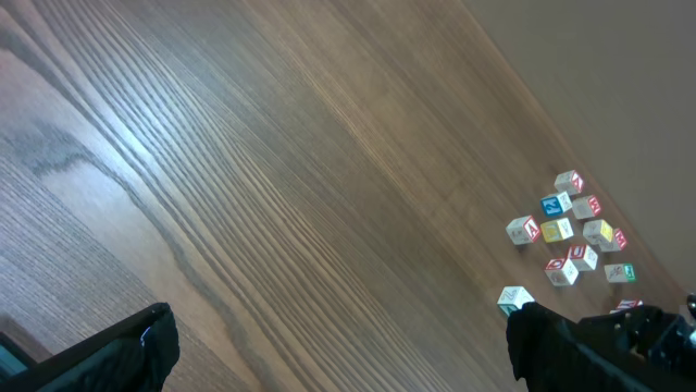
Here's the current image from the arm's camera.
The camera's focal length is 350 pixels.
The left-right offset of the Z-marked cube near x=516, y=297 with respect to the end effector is 22.2 cm to the right.
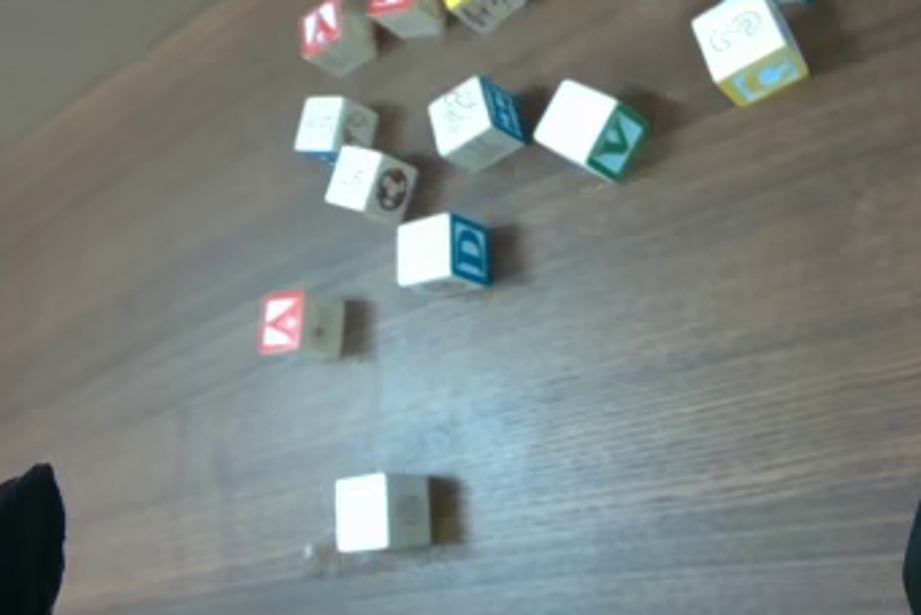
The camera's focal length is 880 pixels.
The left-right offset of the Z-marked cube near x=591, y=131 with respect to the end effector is 4.2 cm to the right.
